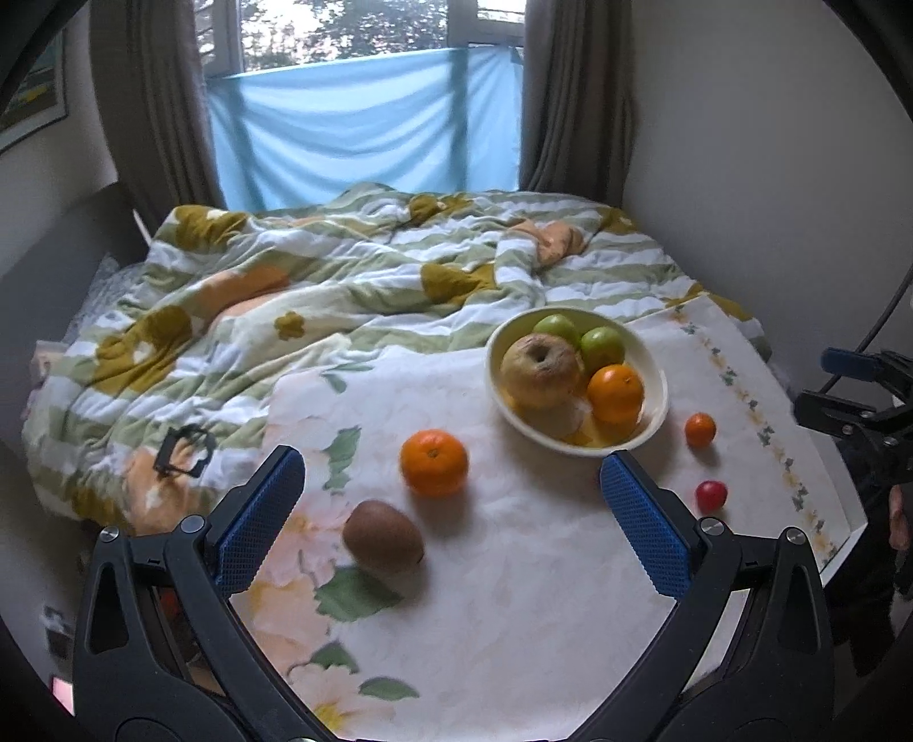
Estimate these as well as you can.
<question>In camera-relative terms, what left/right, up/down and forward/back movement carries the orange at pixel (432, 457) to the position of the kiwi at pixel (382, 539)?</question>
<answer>35 mm to the left, 52 mm down, 43 mm back</answer>
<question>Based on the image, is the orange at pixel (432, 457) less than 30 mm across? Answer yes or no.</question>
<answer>No</answer>
